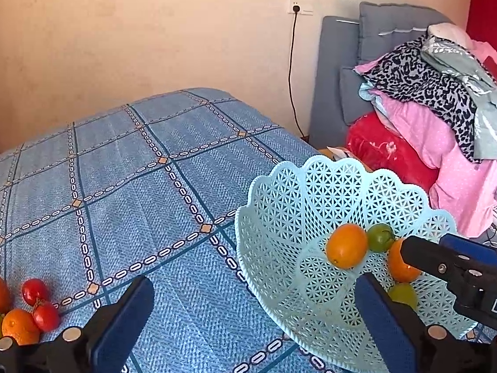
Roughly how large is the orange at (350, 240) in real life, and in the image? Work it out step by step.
True size ≈ 3.9 cm
Opposite edges: (335, 266), (359, 226)
Size in the image = √((359 − 335)² + (266 − 226)²) = 47 px
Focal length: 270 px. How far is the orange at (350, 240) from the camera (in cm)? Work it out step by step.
Distance from the camera = focal length × true size / size in the image = 270 × 3.9 / 47 = 22.4 cm
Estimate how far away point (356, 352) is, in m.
0.152
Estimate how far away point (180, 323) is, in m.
0.197
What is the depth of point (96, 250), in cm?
24.0
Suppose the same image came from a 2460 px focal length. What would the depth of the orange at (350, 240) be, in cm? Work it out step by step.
Distance from the camera = focal length × true size / size in the image = 2460 × 3.9 / 47 = 204.1 cm
